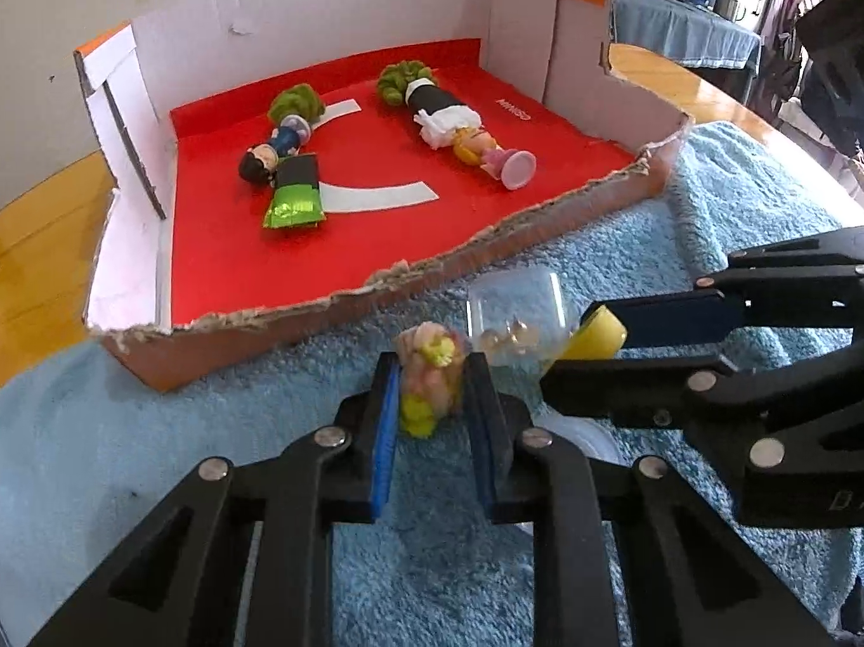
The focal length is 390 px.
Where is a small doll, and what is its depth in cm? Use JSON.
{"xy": [432, 353], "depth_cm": 11.3}
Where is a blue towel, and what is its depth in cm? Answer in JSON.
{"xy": [439, 580], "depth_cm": 8.6}
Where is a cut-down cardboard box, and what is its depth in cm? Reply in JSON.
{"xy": [193, 291], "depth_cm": 14.7}
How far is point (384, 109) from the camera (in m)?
0.255
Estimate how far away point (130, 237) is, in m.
0.133
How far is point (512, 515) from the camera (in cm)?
6.4
